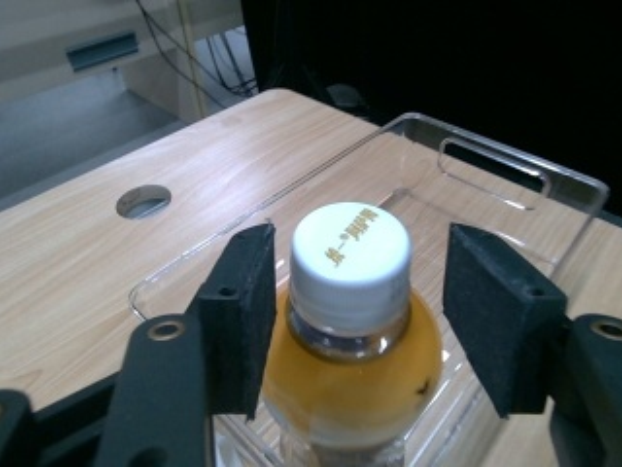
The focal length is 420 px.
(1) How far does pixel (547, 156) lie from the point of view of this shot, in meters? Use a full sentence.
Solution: From the lens, pixel (547, 156) is about 1.199 m away.
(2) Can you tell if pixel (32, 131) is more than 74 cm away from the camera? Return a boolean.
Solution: True
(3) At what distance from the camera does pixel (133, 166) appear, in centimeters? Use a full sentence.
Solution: The estimated depth of pixel (133, 166) from the camera is 42.9 cm.
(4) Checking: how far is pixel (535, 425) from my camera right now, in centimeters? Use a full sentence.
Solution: Looking through the camera, pixel (535, 425) is about 23.3 cm away.
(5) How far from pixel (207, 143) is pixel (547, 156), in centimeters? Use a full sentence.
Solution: The estimated distance from pixel (207, 143) to pixel (547, 156) is 109.2 cm.
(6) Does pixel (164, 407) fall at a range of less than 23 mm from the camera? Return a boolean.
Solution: False
